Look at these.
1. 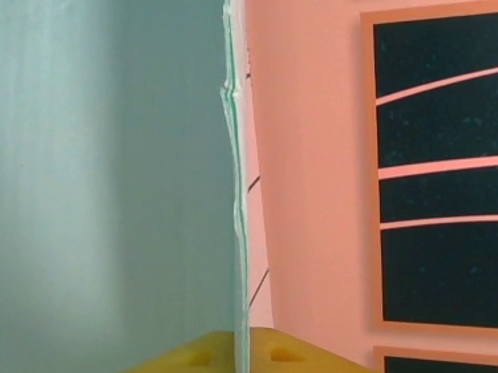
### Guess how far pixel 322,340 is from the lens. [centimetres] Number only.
59.4

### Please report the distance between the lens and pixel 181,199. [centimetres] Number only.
13.6

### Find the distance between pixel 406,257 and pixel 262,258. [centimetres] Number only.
14.7

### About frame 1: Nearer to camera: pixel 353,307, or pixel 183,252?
pixel 183,252

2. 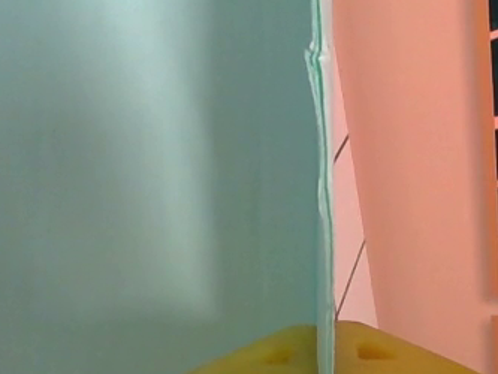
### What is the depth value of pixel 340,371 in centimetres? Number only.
7.4

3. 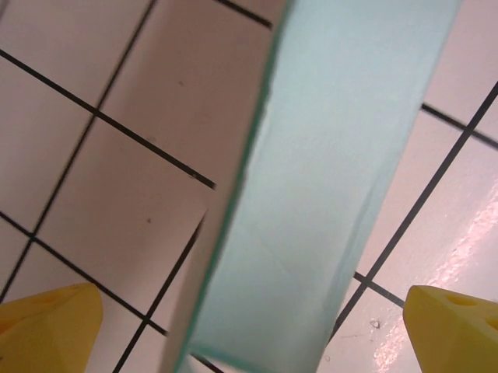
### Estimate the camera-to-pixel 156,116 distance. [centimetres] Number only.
19.6

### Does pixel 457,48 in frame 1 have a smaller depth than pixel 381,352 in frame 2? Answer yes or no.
no

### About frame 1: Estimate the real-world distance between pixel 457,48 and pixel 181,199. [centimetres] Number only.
41.1

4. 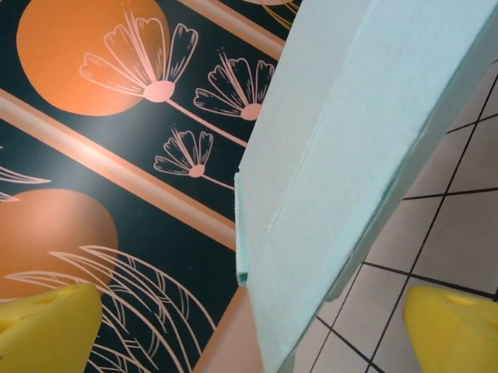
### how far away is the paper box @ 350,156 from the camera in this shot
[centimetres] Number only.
7.3

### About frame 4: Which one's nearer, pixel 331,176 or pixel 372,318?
pixel 331,176

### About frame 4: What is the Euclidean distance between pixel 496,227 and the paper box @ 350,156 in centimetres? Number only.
27.0

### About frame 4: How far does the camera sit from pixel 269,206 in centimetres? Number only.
11.8

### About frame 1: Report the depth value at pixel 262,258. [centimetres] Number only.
54.1

